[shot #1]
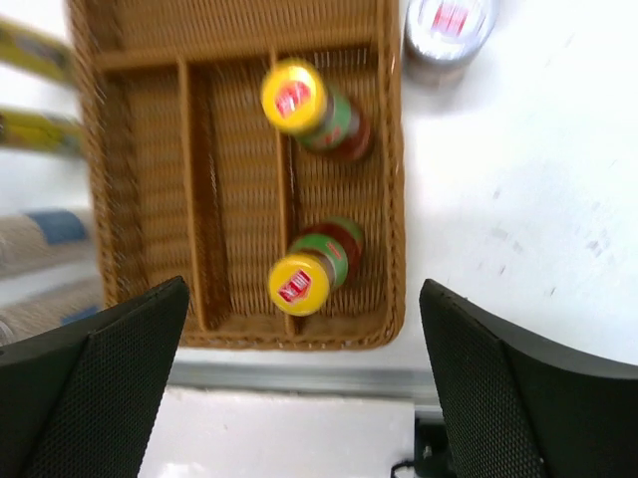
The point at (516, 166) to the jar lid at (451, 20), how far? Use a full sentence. A string stretched from the point at (516, 166) to the jar lid at (451, 20) would measure 6.1 in.
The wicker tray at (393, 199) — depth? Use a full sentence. Seen from the camera, the wicker tray at (393, 199) lies at a depth of 13.0 in.
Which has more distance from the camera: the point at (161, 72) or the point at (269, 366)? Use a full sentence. Of the two, the point at (269, 366) and the point at (161, 72), the farther is the point at (269, 366).
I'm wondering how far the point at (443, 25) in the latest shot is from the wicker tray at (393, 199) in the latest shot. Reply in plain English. Straight-line distance, the wicker tray at (393, 199) in the latest shot to the point at (443, 25) in the latest shot: 5.2 in.
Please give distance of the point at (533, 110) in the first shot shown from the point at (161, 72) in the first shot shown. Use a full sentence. The vector from the point at (533, 110) in the first shot shown to the point at (161, 72) in the first shot shown has a length of 13.9 in.
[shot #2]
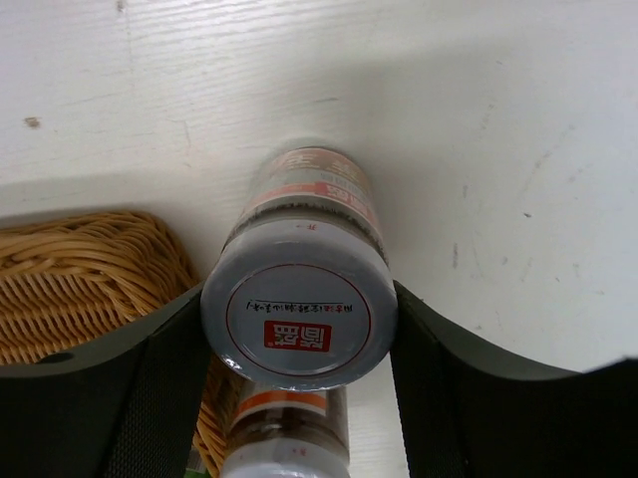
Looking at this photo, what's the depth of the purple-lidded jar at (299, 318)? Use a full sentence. From the lens, the purple-lidded jar at (299, 318) is about 4.7 in away.
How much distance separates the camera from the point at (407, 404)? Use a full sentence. Measured from the camera, the point at (407, 404) is 4.4 in away.
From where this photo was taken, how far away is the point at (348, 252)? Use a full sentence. Looking through the camera, the point at (348, 252) is about 4.4 in away.
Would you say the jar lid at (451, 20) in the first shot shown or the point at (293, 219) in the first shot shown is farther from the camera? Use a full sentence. As for the jar lid at (451, 20) in the first shot shown and the point at (293, 219) in the first shot shown, the farther away is the point at (293, 219) in the first shot shown.
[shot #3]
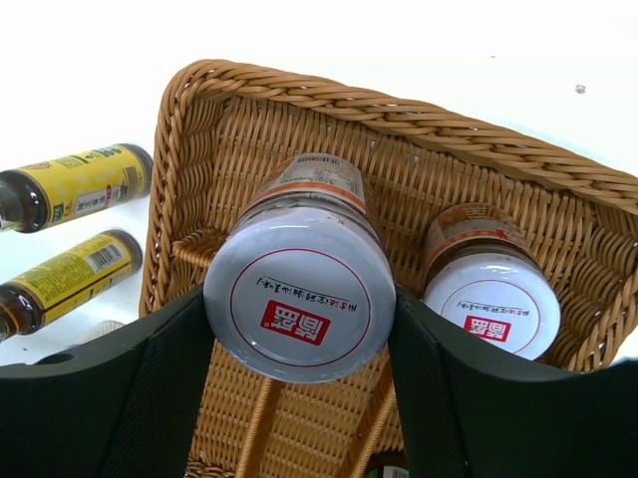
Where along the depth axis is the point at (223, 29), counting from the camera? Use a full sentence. From the viewpoint of this photo, the point at (223, 29) is 10.3 in away.
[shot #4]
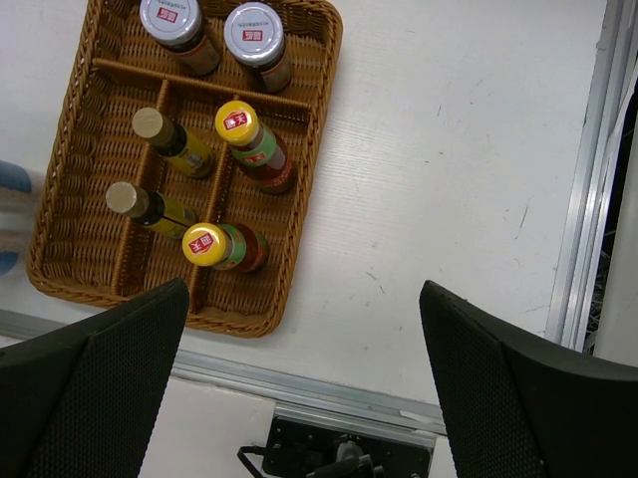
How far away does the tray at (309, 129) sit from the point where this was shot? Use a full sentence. Looking through the camera, the tray at (309, 129) is about 17.3 in away.
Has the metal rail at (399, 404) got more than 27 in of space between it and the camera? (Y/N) N
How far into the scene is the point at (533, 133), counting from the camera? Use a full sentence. The distance between the lens and the point at (533, 133) is 19.6 in.
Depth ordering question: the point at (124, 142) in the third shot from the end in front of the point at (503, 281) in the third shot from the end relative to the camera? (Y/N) Y
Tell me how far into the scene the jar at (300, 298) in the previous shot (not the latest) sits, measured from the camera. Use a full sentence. Looking through the camera, the jar at (300, 298) in the previous shot (not the latest) is about 4.8 in away.
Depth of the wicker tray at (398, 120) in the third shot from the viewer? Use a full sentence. The distance between the lens and the wicker tray at (398, 120) in the third shot is 8.1 in.
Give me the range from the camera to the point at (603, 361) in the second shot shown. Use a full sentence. Relative to the camera, the point at (603, 361) in the second shot shown sits at a depth of 10.0 in.
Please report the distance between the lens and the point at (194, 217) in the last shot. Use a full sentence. From the lens, the point at (194, 217) in the last shot is about 18.7 in away.
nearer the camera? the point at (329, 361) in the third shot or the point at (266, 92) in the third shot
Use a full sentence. Of the point at (329, 361) in the third shot and the point at (266, 92) in the third shot, the one in front from the camera's view is the point at (329, 361) in the third shot.
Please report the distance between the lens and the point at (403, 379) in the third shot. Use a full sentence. The point at (403, 379) in the third shot appears at a camera distance of 4.7 in.
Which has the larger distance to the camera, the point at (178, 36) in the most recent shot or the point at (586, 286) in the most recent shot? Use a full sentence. Of the two, the point at (178, 36) in the most recent shot and the point at (586, 286) in the most recent shot, the farther is the point at (586, 286) in the most recent shot.
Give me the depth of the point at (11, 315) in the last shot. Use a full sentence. The point at (11, 315) in the last shot has a depth from the camera of 19.3 in.
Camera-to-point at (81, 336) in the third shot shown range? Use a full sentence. Seen from the camera, the point at (81, 336) in the third shot shown lies at a depth of 15.4 in.
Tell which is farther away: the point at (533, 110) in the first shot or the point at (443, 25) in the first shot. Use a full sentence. Between the point at (533, 110) in the first shot and the point at (443, 25) in the first shot, the one lying at greater depth is the point at (533, 110) in the first shot.
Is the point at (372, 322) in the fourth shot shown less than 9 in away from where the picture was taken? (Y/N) N
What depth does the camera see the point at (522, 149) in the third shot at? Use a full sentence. The depth of the point at (522, 149) in the third shot is 7.8 in.
